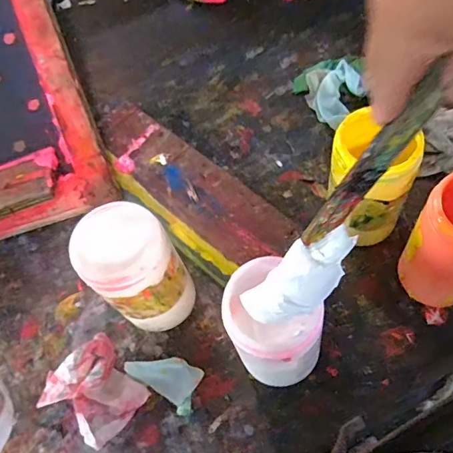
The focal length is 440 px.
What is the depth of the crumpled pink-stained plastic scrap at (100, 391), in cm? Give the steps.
Edge pixels: (36, 407), (110, 340)
Actual size ~ 11.6 cm
Apparent size = sqrt((110 - 36)**2 + (407 - 340)**2) = 100 px
Depth = focal length * actual size / apparent size = 440 * 11.6 / 100 = 51.0 cm
